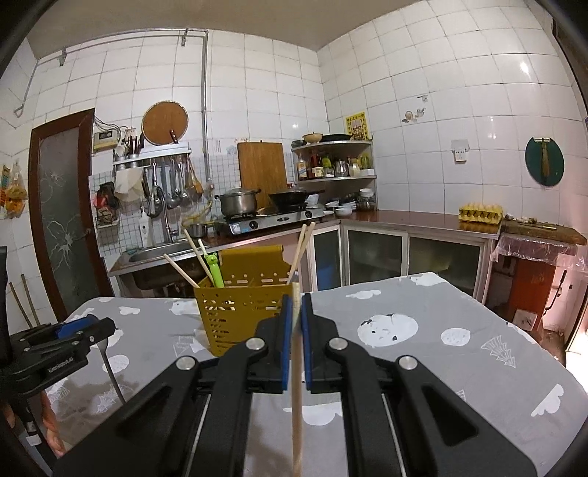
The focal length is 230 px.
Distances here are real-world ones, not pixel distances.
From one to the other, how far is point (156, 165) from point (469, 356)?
1.766 meters

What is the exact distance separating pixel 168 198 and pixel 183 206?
0.134 meters

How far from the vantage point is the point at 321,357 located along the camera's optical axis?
0.234ft

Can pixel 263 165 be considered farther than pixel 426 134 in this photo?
Yes

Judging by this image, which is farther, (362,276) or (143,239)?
(362,276)

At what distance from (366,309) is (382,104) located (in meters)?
1.927

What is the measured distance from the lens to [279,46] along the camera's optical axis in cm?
173.4

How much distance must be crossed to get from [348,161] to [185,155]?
1375 mm

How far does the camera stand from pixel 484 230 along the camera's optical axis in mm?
860

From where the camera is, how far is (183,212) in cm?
148.4

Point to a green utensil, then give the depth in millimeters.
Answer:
[215, 270], 356 millimeters

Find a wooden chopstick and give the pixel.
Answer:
[296,396]

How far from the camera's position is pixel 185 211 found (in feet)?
4.889

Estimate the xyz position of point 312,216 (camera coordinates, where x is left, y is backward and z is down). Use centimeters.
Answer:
(-12.3, -157.3, -17.0)

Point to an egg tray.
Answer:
(480, 213)

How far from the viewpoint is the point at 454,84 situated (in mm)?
1058

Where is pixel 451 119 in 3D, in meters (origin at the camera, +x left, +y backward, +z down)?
(-1.158, -1.199, -0.906)

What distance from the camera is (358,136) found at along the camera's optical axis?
1.955 metres

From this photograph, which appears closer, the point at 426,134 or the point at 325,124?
the point at 426,134

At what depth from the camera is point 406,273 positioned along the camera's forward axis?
49.69 inches
